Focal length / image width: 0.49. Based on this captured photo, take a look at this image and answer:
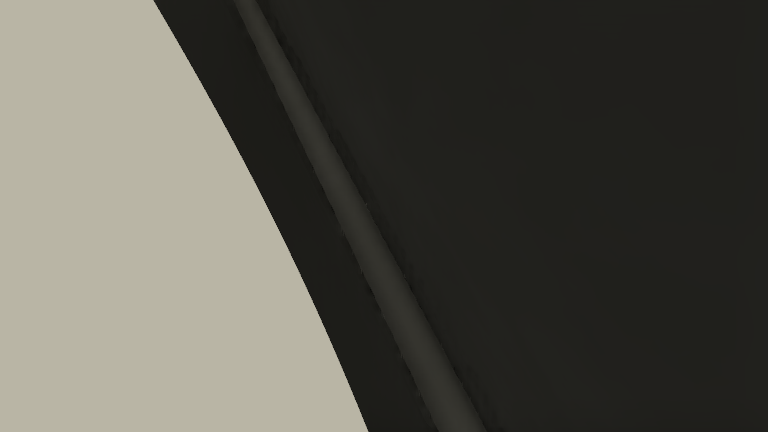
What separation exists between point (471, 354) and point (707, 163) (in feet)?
1.836

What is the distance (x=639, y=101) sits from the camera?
117 millimetres

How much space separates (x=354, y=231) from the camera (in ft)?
3.897

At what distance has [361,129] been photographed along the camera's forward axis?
0.636 m

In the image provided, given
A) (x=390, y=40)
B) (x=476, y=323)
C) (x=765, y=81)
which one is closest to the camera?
(x=765, y=81)

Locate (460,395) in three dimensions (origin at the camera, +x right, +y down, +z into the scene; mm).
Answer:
(183, 430, 926)

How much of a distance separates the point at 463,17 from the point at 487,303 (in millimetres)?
276

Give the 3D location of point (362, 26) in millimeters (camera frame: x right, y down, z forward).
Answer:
(-20, -177, 361)

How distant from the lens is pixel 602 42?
4.74 inches

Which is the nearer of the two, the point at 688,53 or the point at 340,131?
the point at 688,53

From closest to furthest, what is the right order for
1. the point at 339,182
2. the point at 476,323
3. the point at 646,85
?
the point at 646,85 < the point at 476,323 < the point at 339,182

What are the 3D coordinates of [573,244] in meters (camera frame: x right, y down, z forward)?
(0.092, 0.014, 0.188)

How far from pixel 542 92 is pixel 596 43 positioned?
0.036 meters

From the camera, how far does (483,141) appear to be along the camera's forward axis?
0.755ft

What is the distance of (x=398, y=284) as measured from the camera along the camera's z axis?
1.085m

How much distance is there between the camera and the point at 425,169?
1.241 feet

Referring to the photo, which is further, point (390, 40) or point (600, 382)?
point (390, 40)

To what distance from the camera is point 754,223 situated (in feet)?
0.332

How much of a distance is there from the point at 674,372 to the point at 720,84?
0.402 ft

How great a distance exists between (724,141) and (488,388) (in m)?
0.588

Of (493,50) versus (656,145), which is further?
(493,50)

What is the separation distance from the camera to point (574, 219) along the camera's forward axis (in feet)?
0.583

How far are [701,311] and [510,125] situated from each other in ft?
0.357
